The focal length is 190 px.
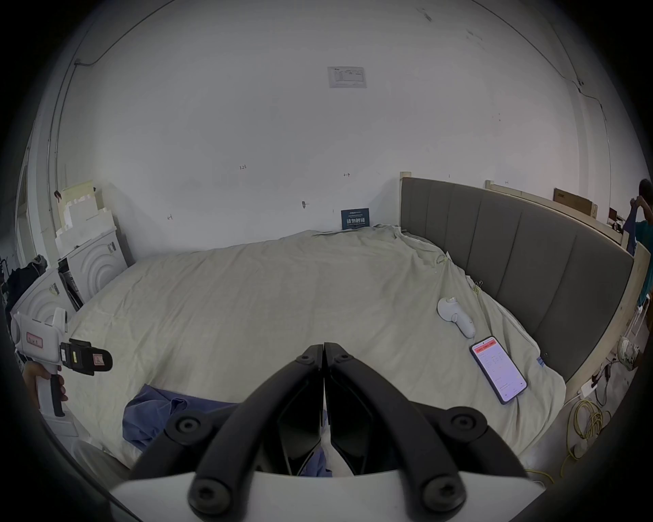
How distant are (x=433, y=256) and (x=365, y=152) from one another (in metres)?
0.739

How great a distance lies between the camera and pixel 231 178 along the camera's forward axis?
1.014 meters

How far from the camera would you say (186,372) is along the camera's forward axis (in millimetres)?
330

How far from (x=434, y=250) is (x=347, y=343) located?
51.5 centimetres

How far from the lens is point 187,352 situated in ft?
1.253

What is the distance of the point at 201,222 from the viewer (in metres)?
1.106

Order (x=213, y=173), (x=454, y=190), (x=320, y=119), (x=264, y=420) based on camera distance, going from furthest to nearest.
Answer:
1. (x=213, y=173)
2. (x=320, y=119)
3. (x=454, y=190)
4. (x=264, y=420)

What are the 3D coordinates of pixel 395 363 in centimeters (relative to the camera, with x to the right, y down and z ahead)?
(14.0, 20.9, 34.7)

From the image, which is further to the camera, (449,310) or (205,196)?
(205,196)

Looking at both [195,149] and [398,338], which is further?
[195,149]

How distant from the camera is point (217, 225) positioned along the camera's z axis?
1.126 m

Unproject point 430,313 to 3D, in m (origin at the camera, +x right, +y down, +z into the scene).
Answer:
(0.267, 0.134, 0.441)

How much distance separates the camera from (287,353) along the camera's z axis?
0.398 m

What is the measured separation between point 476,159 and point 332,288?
1.470 meters

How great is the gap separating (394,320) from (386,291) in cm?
11.9

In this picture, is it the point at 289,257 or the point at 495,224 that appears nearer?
the point at 495,224

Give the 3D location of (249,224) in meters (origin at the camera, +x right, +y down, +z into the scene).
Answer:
(-0.492, -0.236, 1.145)

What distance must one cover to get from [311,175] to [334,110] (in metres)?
0.423

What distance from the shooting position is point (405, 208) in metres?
0.992

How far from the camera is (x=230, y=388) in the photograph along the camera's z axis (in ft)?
1.026

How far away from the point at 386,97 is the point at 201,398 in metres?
1.537

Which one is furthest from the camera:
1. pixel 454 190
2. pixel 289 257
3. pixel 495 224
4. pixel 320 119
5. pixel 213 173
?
pixel 213 173

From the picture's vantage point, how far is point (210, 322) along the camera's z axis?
485 mm
